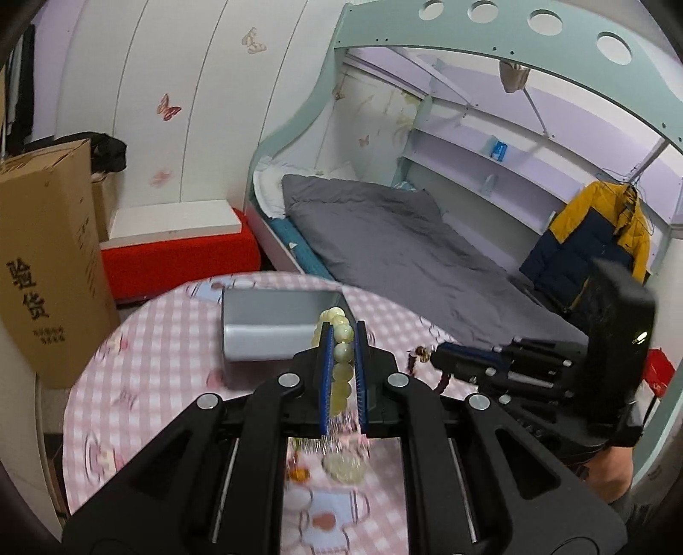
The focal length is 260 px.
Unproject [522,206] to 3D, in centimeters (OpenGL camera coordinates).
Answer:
(104.4, 33.3, -126.3)

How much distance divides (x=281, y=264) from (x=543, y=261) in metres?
1.240

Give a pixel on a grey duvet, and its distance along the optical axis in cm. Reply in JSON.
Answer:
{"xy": [405, 252], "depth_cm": 107.8}

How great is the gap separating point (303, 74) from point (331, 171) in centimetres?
64.8

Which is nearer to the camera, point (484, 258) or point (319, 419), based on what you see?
point (319, 419)

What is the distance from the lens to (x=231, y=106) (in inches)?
40.52

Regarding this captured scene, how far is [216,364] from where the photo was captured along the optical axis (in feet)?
0.820

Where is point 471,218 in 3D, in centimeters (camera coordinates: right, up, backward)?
(83.9, 29.6, -157.6)

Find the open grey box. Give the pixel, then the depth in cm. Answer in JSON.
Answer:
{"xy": [273, 329], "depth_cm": 31.7}

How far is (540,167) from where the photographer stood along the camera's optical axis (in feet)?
3.770

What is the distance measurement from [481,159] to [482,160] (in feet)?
0.046

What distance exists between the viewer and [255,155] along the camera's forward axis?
1.255 metres

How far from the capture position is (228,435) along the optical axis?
2.40 inches

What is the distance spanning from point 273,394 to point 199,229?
3.718 ft

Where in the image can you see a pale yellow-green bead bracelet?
(342,368)

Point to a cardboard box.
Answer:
(43, 273)

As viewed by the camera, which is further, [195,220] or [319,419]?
[195,220]

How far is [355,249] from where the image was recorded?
3.261 ft

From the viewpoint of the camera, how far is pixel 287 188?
1.224 metres

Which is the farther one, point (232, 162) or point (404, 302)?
point (232, 162)

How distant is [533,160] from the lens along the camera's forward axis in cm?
117.5

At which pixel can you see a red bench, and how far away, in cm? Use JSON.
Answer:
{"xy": [179, 261], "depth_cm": 97.2}
